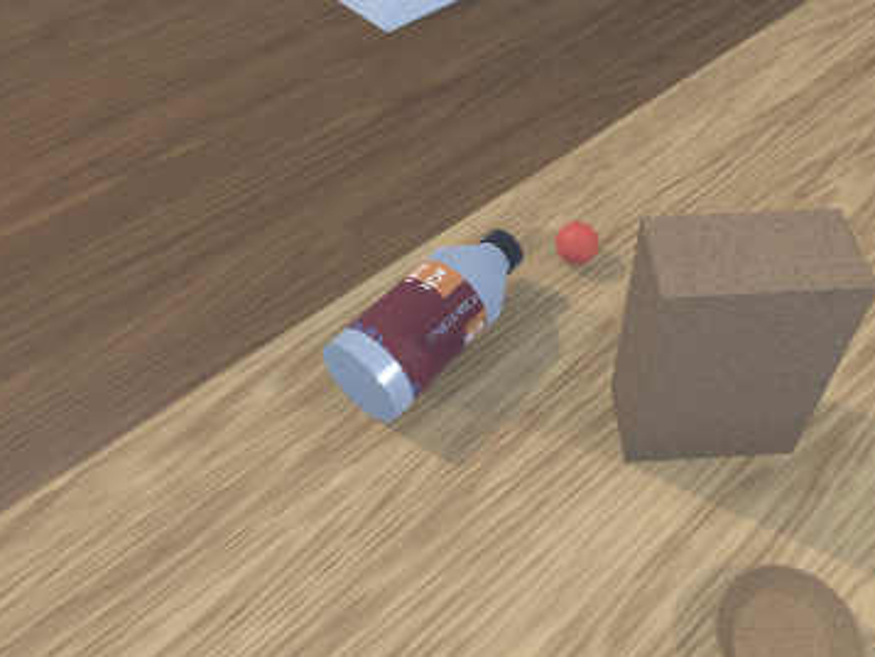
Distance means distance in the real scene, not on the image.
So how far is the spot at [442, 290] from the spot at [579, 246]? Around 12 centimeters
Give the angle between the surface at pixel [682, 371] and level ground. Around 90 degrees
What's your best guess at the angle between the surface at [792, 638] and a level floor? Around 0 degrees
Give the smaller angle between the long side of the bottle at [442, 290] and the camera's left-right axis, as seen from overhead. Around 49 degrees
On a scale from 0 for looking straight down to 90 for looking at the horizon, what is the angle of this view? Around 38 degrees
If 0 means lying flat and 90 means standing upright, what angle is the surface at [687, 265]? Around 0 degrees
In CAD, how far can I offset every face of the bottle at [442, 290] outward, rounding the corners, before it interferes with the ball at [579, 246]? Around 3 centimeters
